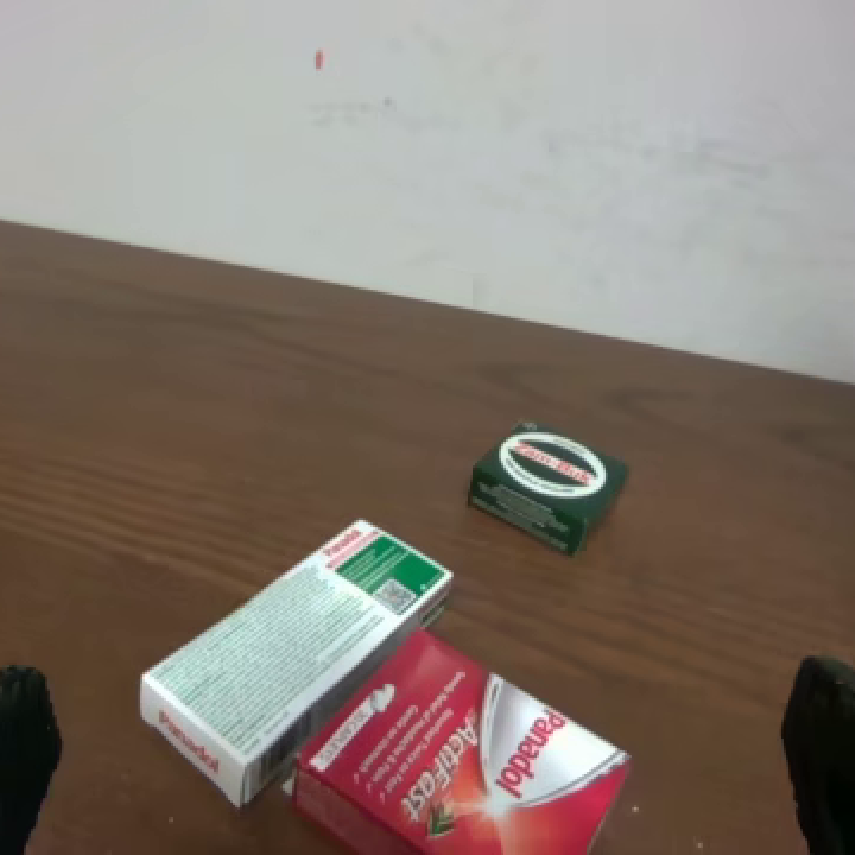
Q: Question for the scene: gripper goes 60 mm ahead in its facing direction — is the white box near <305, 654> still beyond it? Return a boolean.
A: true
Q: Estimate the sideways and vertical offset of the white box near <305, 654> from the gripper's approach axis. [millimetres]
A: 34 to the left / 122 down
